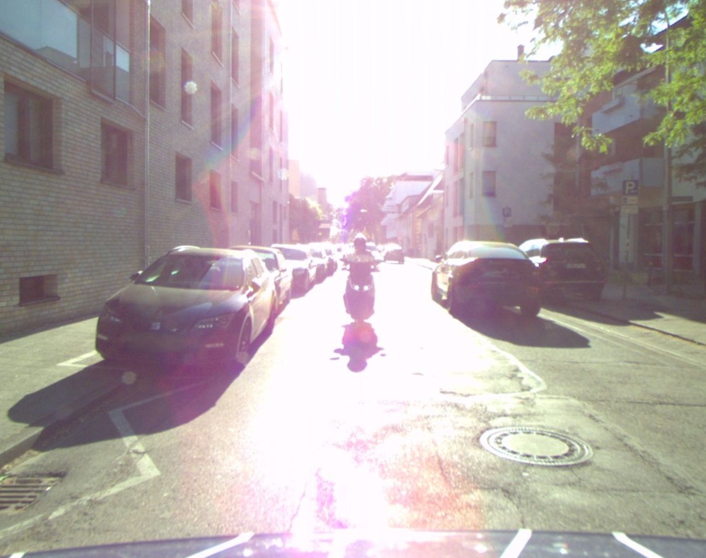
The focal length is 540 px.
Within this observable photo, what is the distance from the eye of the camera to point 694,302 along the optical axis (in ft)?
52.7

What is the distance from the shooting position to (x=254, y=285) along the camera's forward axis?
26.9 ft

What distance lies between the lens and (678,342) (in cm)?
1003

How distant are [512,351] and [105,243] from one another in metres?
7.86

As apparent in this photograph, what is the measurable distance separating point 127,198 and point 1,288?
4.12 meters

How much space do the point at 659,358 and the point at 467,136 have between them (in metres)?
27.8

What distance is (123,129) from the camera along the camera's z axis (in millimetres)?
11139

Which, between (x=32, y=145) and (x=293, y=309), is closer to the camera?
(x=32, y=145)

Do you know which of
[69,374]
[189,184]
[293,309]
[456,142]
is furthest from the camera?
[456,142]

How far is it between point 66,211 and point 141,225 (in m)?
2.83

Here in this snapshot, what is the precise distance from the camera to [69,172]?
9279 mm

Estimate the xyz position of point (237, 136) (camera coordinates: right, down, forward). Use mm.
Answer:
(-4623, -5666, 21104)

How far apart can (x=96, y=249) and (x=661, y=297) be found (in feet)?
51.6

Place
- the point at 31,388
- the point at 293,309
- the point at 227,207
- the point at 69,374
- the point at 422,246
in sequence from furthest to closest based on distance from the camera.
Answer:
the point at 422,246, the point at 227,207, the point at 293,309, the point at 69,374, the point at 31,388

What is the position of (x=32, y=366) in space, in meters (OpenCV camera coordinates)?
(-4.08, 1.10, 6.79)

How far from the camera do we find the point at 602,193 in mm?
24069

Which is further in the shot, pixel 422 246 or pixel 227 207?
pixel 422 246

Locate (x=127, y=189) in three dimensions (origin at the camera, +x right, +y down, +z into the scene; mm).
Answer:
(-4910, -1960, 11553)

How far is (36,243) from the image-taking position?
838cm

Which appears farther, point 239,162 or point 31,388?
point 239,162

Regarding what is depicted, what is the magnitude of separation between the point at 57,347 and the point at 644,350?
9610mm

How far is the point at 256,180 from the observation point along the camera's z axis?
25.2m

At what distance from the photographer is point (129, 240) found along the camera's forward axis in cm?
1155
